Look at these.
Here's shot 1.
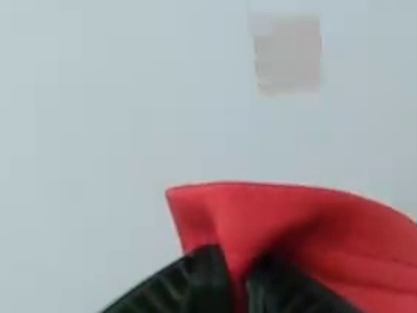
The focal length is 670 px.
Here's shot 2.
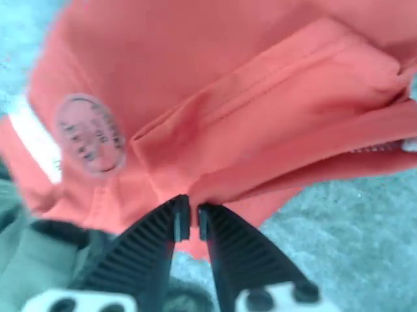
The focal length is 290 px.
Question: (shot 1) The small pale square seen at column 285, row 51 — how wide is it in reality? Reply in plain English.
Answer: 2.4 inches or so.

